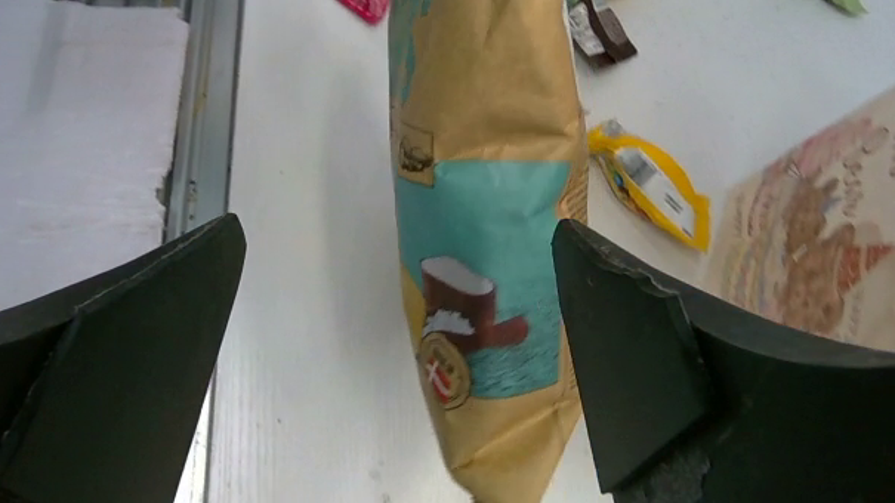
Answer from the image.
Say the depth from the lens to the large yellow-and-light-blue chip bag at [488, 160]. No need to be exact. roughly 195 mm
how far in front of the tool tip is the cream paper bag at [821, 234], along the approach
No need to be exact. roughly 84 mm
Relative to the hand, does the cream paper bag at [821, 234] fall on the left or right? right
